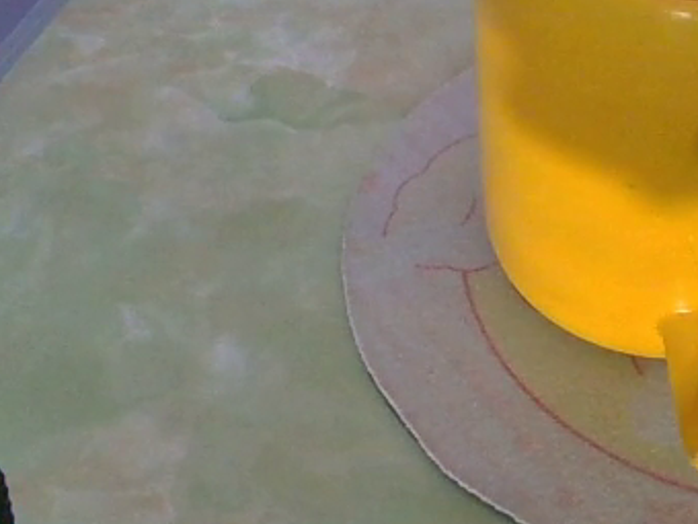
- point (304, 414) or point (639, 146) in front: point (639, 146)
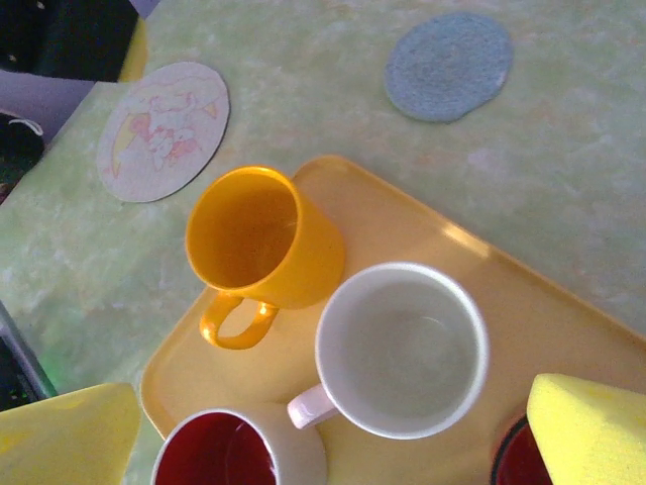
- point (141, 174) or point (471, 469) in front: point (471, 469)
